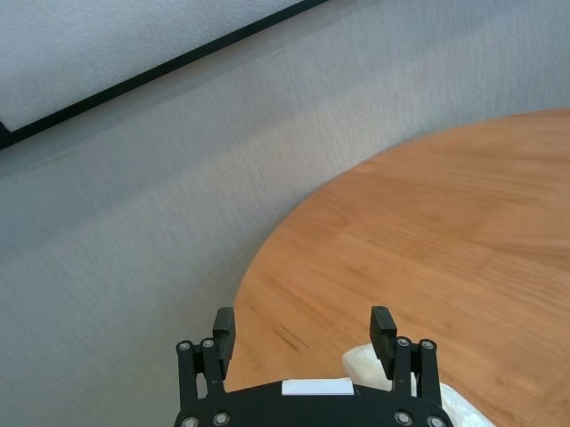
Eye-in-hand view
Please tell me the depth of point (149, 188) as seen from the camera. 47.0 cm
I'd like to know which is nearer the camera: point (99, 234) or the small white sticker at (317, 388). the small white sticker at (317, 388)
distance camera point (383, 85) 53.6 cm
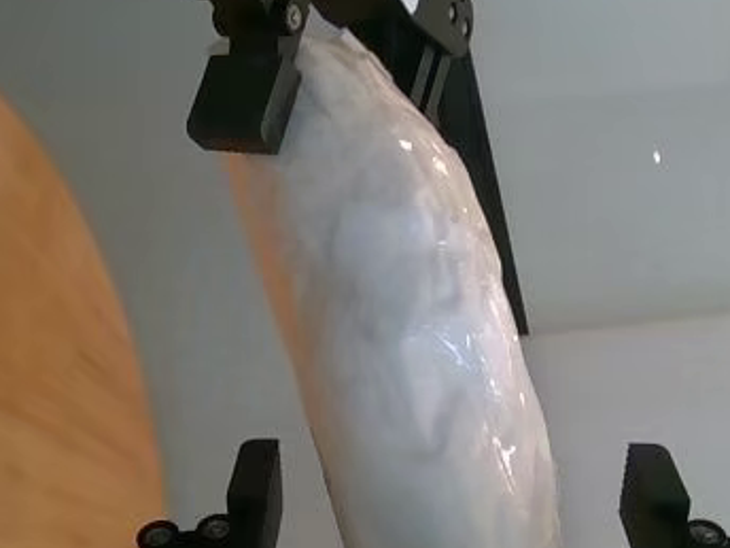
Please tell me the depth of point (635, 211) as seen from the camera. 86.0 cm
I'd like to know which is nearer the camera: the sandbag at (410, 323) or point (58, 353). the sandbag at (410, 323)
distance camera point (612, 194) 88.2 cm
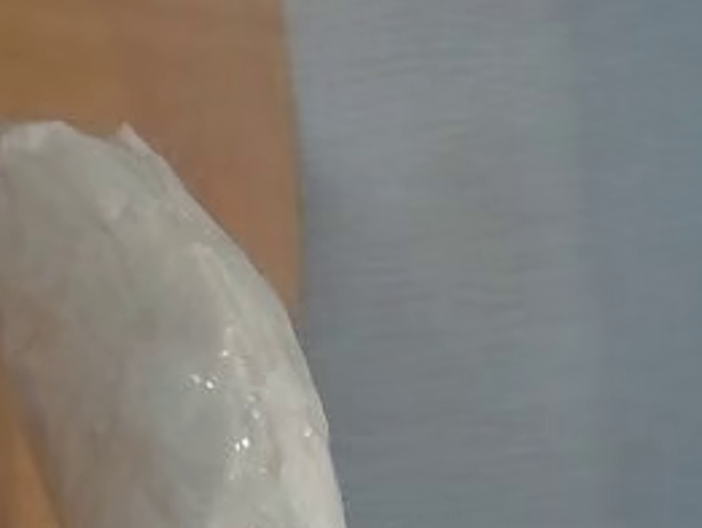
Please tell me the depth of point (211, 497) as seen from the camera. 13.7 cm
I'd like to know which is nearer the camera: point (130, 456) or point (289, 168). point (130, 456)
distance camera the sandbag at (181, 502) 13.6 cm
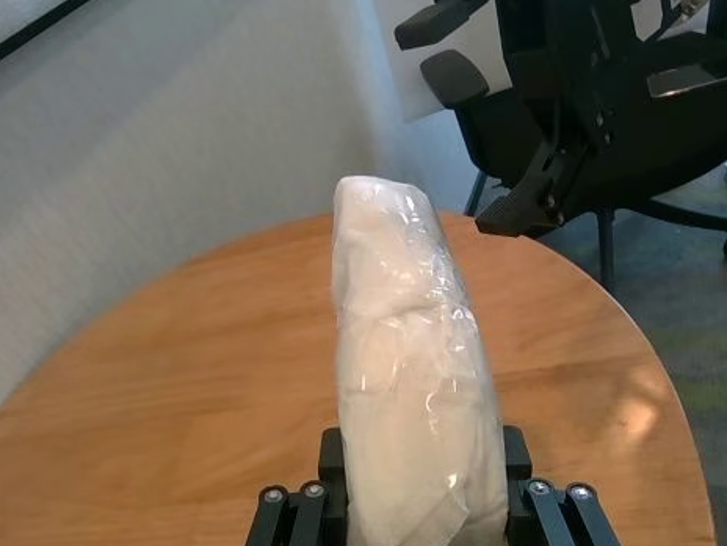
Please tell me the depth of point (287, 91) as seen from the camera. 100.4 cm
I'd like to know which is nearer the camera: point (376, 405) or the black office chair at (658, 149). point (376, 405)
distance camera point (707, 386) 117.9 cm
